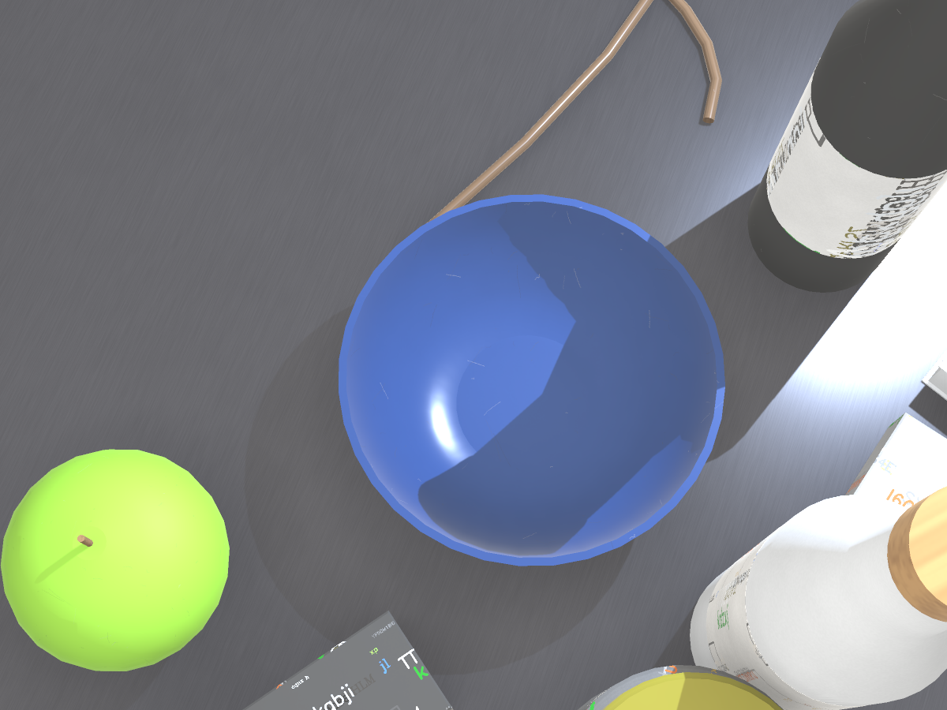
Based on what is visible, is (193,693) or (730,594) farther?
(193,693)

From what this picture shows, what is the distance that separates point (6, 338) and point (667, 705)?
1.035 ft

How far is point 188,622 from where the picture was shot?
0.478m

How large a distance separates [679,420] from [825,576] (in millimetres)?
165

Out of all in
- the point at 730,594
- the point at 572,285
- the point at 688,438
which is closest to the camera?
the point at 730,594

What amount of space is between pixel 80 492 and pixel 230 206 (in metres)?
0.159

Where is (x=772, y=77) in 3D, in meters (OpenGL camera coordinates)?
(0.132, 0.122, -0.594)

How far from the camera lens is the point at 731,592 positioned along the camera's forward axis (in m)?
0.442

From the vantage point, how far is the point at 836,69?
0.436 meters

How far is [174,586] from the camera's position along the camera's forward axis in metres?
0.468

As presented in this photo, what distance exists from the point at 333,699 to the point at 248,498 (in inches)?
3.77

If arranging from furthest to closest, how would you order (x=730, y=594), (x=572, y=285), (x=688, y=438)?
(x=572, y=285) > (x=688, y=438) > (x=730, y=594)

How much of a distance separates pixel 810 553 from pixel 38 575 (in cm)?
25.9

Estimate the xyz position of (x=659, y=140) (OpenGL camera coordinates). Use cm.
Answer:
(8.1, 9.3, -58.5)

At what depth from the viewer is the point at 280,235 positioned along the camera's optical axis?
1.882ft

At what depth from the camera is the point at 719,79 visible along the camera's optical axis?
0.588 meters

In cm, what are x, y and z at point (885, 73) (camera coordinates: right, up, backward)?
(12.8, 8.7, -41.8)

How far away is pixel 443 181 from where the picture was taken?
0.580m

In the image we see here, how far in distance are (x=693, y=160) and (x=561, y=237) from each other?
8.2 centimetres

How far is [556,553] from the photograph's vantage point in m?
0.493

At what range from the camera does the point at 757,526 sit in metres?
0.536
